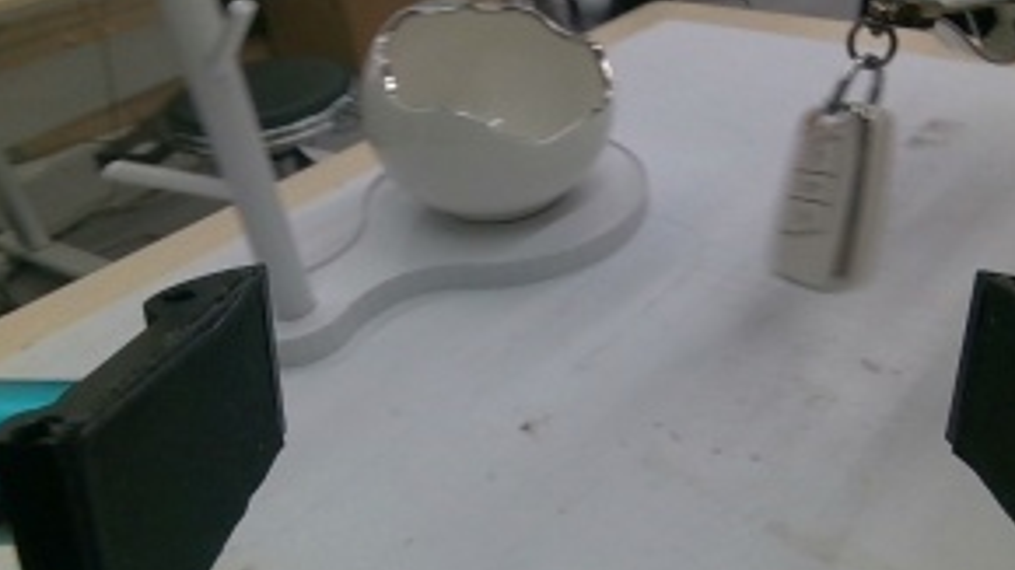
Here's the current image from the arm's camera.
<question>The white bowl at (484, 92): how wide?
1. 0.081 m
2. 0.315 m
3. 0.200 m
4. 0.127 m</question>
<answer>4. 0.127 m</answer>
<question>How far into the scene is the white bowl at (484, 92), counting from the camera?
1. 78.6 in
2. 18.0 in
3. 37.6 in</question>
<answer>2. 18.0 in</answer>
